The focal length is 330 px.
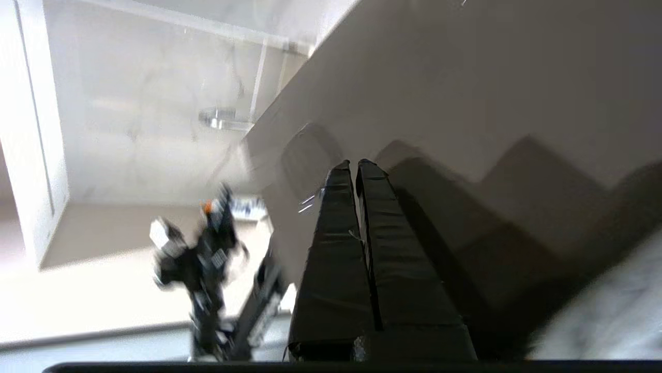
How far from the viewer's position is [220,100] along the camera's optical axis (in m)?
1.12

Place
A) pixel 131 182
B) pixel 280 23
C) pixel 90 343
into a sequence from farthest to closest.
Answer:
pixel 131 182 → pixel 90 343 → pixel 280 23

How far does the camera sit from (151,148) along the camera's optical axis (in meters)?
1.14

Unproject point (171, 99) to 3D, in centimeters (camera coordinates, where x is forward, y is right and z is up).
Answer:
(106.8, -51.6, 27.8)

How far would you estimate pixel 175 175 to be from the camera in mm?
1235

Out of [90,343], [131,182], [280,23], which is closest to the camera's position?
[280,23]

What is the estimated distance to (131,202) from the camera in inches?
48.26

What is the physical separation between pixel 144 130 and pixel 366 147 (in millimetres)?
1126

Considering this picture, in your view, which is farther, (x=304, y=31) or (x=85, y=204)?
(x=85, y=204)

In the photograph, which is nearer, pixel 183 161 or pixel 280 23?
pixel 280 23

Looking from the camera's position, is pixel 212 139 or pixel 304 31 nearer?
pixel 304 31

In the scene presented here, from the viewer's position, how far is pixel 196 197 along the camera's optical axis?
132.0 cm

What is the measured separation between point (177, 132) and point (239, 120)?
211 mm

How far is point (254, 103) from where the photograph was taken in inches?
45.96

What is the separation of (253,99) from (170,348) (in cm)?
82.3

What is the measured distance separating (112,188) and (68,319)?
0.45 m

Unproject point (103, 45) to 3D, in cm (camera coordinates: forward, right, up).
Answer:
(92.1, -63.5, 39.2)

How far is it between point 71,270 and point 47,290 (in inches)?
2.92

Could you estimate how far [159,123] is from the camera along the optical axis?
1100 millimetres

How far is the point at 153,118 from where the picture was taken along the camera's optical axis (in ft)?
3.56

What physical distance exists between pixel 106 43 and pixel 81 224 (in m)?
0.60

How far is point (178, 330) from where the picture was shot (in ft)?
3.28

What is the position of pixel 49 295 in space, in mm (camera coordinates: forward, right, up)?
(949, -810, -313)
